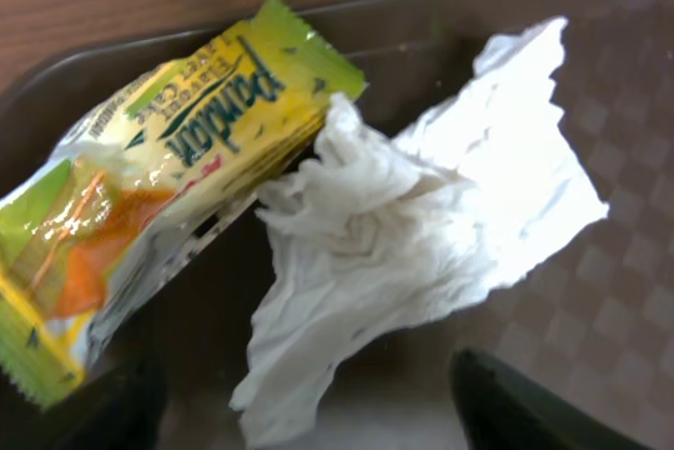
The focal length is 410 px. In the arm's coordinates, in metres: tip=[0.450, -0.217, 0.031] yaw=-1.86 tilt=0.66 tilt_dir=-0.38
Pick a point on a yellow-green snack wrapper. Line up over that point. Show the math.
Yellow-green snack wrapper: at (63, 256)
Where the gripper would land: (299, 363)
Error right in the image ≈ -0.064 m
Error up in the image ≈ 0.027 m
Image right, in the arm's axes = (cos(yaw), sin(yaw)) = (cos(-1.86), sin(-1.86)) = (-0.285, -0.958)
Image up, in the arm's axes = (-sin(yaw), cos(yaw)) = (0.958, -0.285)
Move = error right · image right + error up · image up = -0.064 · (-0.285, -0.958) + 0.027 · (0.958, -0.285) = (0.044, 0.054) m
Goal = tip + move = (0.450, -0.217) + (0.044, 0.054) = (0.494, -0.163) m
Distance to move = √(0.044² + 0.054²) = 0.070 m
Already lined up (within 0.02 m)? 0.070 ≥ 0.02, so no
